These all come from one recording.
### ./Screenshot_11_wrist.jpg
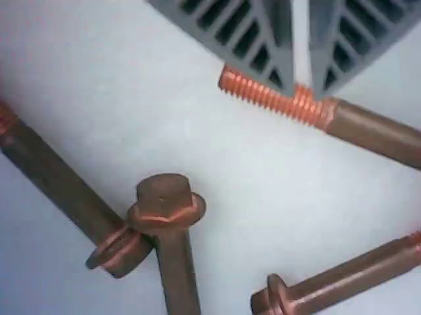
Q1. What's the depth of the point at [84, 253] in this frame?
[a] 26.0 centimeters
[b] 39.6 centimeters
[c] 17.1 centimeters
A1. [c] 17.1 centimeters

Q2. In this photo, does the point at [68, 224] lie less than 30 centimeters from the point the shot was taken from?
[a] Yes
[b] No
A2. [a] Yes

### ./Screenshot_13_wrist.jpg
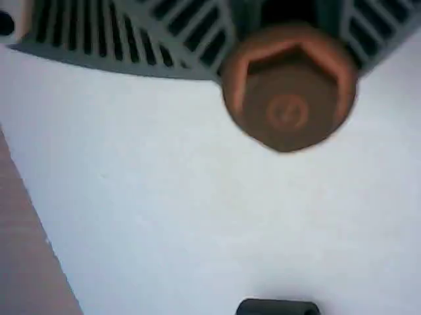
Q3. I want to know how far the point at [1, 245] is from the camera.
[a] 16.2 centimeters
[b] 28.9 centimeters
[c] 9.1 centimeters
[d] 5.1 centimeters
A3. [a] 16.2 centimeters

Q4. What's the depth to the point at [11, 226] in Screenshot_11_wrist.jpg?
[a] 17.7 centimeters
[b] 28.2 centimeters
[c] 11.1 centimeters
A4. [a] 17.7 centimeters

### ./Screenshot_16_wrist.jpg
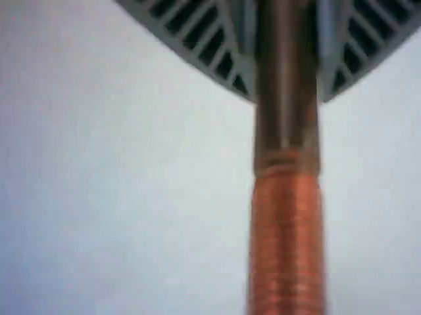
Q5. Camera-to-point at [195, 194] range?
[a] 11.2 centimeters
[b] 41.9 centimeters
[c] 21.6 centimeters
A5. [c] 21.6 centimeters

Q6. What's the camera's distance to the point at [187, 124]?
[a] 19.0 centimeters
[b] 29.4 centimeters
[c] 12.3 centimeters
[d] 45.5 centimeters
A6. [a] 19.0 centimeters

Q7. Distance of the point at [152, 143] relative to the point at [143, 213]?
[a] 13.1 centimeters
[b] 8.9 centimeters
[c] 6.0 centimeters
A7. [c] 6.0 centimeters

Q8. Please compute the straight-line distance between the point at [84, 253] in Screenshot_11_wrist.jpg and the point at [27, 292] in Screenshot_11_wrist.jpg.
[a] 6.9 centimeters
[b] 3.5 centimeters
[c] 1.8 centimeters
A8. [b] 3.5 centimeters

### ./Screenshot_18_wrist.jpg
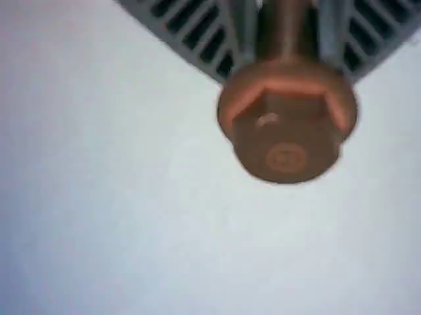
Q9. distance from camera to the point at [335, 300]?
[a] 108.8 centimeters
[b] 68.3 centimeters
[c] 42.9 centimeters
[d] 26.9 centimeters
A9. [d] 26.9 centimeters

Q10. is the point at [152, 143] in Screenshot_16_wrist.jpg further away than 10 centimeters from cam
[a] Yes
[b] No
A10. [a] Yes

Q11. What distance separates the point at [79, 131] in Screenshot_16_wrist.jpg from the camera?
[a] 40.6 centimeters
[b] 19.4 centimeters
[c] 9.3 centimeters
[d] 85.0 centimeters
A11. [b] 19.4 centimeters

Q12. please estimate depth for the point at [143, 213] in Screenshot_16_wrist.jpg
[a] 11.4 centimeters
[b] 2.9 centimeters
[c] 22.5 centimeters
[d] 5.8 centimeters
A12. [c] 22.5 centimeters

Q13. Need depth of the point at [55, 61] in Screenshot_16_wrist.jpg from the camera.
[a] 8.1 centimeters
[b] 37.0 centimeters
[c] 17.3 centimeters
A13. [c] 17.3 centimeters

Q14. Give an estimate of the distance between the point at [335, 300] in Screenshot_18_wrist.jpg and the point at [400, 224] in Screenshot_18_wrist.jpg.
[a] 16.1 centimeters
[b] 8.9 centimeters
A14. [b] 8.9 centimeters

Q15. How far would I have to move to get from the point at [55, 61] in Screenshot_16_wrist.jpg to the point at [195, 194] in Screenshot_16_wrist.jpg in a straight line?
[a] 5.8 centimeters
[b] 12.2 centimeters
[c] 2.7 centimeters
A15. [b] 12.2 centimeters

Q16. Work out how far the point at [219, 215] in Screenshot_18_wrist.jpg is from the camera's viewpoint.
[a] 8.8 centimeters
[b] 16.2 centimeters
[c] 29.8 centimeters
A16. [c] 29.8 centimeters

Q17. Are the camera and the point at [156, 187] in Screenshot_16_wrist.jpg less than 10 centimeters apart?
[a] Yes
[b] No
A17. [b] No

